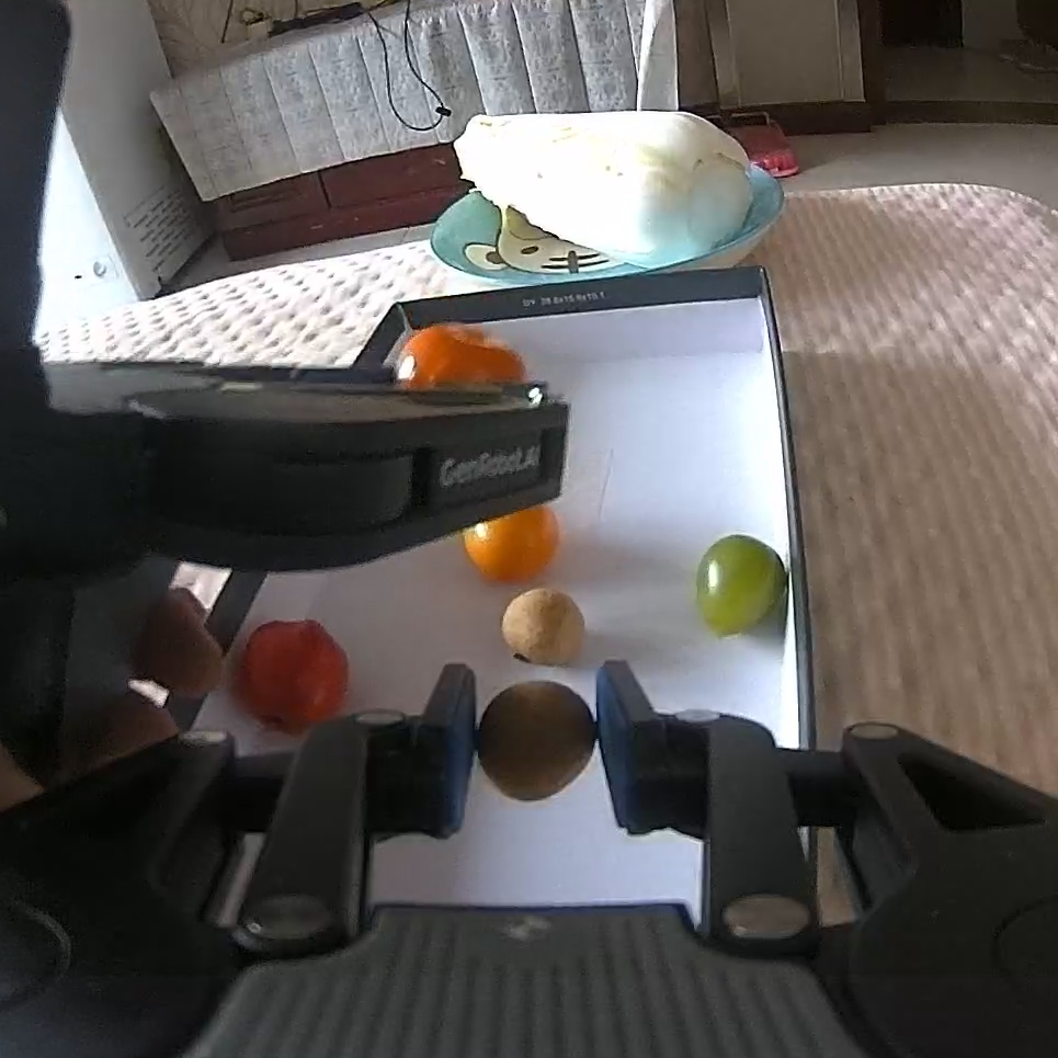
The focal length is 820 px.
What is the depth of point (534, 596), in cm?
23.9
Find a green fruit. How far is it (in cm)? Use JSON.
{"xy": [739, 583], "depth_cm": 23.0}
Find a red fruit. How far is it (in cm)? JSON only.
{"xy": [288, 682], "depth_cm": 23.0}
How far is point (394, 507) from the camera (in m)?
0.111
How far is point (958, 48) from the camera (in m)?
2.511
